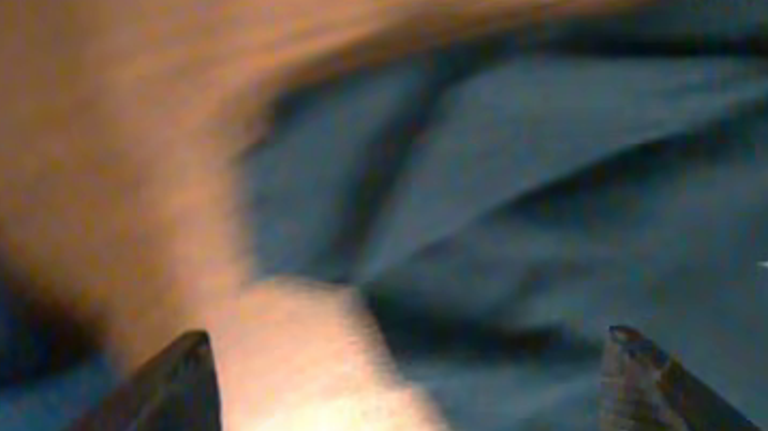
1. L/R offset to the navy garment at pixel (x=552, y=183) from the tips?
3.9 centimeters right
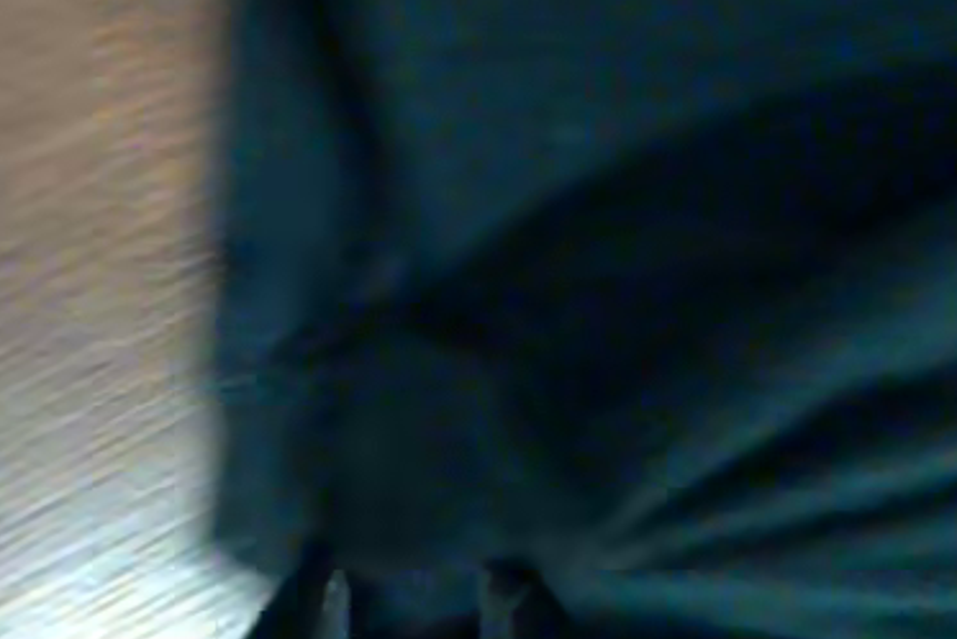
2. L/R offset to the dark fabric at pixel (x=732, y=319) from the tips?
4.1 centimeters right
